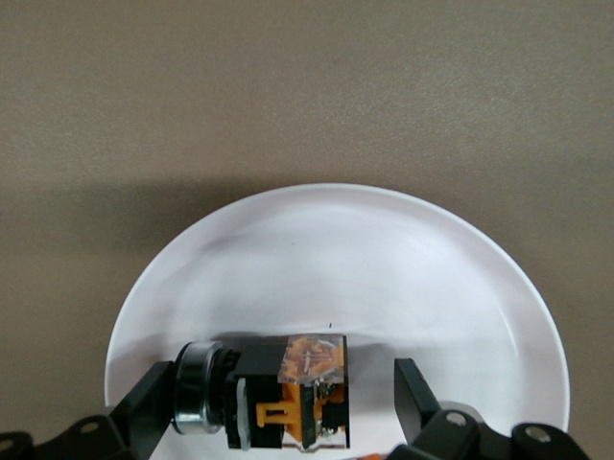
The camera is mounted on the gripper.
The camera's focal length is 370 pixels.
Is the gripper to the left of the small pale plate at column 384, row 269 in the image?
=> yes
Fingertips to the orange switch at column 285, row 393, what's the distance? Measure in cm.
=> 3.3
